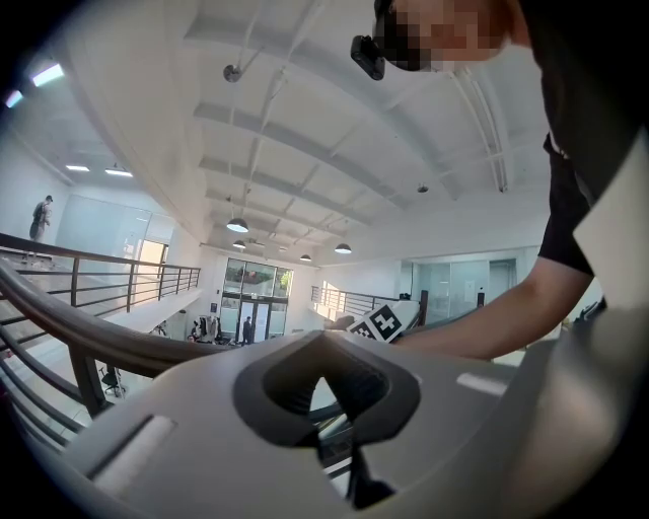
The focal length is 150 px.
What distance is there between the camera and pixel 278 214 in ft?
16.482

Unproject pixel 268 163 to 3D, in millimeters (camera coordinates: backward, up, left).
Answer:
(-3083, 2223, 1270)

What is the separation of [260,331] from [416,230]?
7.405 meters

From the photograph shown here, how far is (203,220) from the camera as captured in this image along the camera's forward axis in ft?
15.300

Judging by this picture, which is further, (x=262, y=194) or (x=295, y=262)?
(x=295, y=262)

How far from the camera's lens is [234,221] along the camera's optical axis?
2985 mm

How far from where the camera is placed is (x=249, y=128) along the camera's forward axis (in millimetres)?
2005

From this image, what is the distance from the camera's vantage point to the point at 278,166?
3.174m

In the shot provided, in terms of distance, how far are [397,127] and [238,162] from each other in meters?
3.356

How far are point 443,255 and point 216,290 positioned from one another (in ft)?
27.095

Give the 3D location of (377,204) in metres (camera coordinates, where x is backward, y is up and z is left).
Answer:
(-4.239, 1.655, -1.588)

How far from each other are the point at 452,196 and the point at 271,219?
19.165 ft

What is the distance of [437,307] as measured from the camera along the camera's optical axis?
447.7 cm

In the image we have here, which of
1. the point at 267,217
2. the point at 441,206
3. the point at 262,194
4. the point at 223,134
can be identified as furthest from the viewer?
the point at 267,217

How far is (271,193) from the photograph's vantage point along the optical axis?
411.8 cm

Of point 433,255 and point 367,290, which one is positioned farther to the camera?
point 367,290

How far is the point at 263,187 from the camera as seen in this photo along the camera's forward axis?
3578 millimetres

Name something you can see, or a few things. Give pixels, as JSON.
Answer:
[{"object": "handrail", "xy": [102, 340]}]
